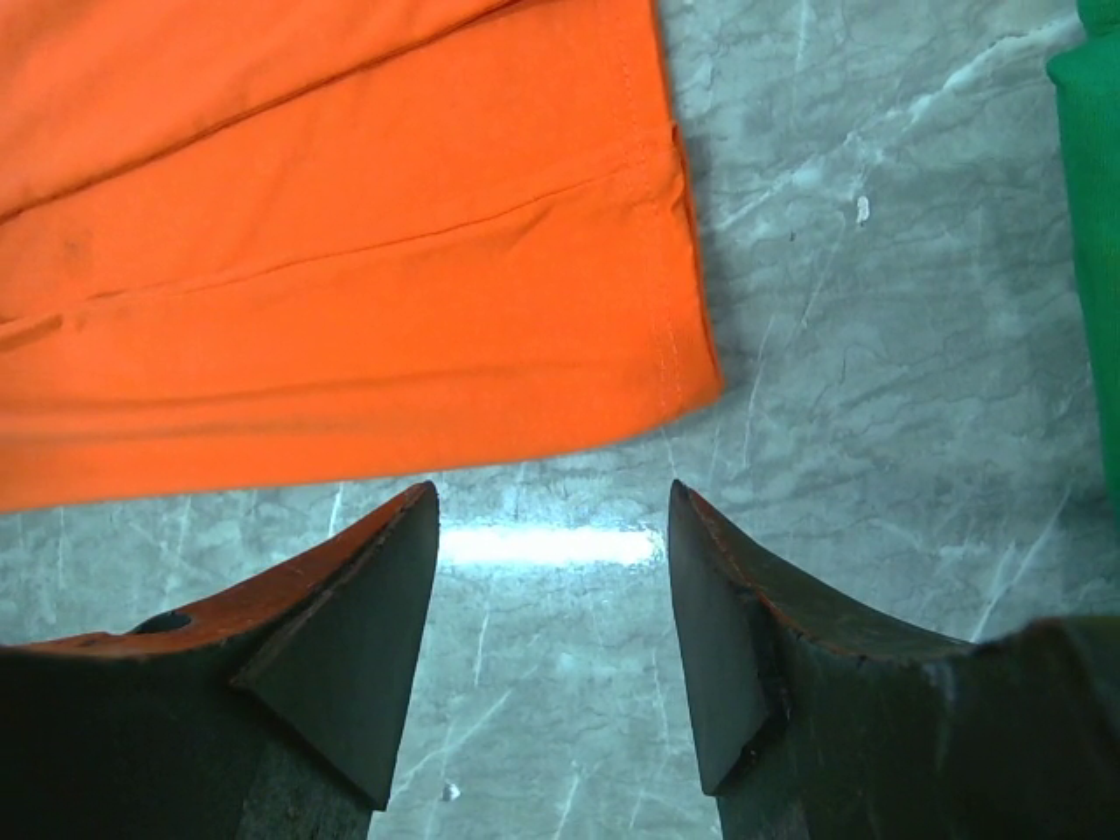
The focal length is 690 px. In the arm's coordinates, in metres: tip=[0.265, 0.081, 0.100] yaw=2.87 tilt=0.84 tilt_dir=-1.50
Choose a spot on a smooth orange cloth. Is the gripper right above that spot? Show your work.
Smooth orange cloth: at (340, 237)
Where the gripper would land: (654, 447)
Gap right in the image ≈ -0.122 m
Gap up in the image ≈ 0.076 m
Image right, in the arm's axes = (cos(yaw), sin(yaw)) = (cos(2.87), sin(2.87)) = (-0.963, 0.268)
Image up, in the arm's axes = (-sin(yaw), cos(yaw)) = (-0.268, -0.963)
Move = gap right · image right + gap up · image up = -0.122 · (-0.963, 0.268) + 0.076 · (-0.268, -0.963) = (0.097, -0.106) m
New position = tip + move = (0.265, 0.081) + (0.097, -0.106) = (0.362, -0.025) m
Length of the move = √(0.097² + (-0.106)²) = 0.144 m
Lined up (within 0.02 m)? 0.144 ≥ 0.02, so no
